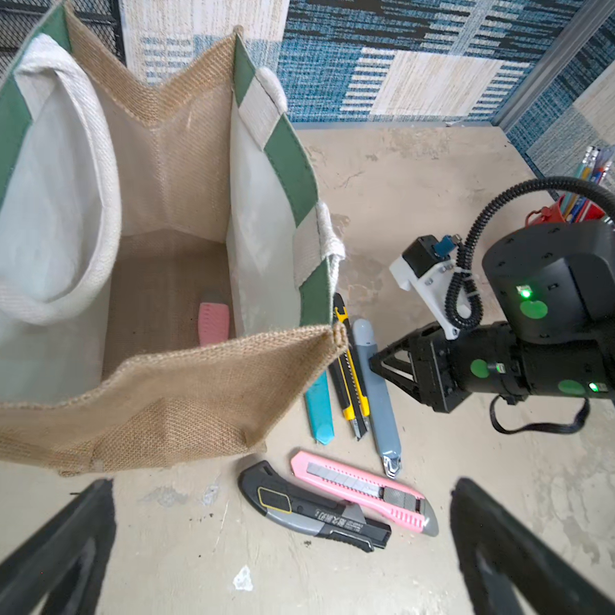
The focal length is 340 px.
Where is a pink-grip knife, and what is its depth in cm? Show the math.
Position in the image: (361, 488)
Edges: (294, 456), (436, 521)
Apparent span = sqrt((436 - 294)^2 + (521 - 456)^2) = 156 px
Real span ≈ 16.4 cm
Distance = focal length * real span / apparent span = 340 * 16.4 / 156 = 35.7 cm
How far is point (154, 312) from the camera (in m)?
0.38
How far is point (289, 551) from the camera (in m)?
0.32
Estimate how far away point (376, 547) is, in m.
0.34
